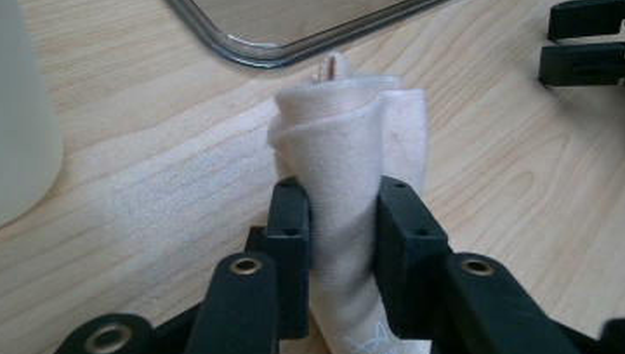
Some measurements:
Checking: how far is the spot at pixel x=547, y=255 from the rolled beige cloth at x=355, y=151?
13.7 centimeters
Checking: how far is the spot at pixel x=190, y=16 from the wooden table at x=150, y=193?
8.9 centimeters
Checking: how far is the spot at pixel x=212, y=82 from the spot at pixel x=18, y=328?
10.8 centimeters
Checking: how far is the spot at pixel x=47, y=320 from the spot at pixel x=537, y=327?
11.8 centimeters
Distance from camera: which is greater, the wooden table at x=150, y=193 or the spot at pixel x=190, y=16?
the spot at pixel x=190, y=16
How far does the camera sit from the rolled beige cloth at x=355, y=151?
8.7 centimeters
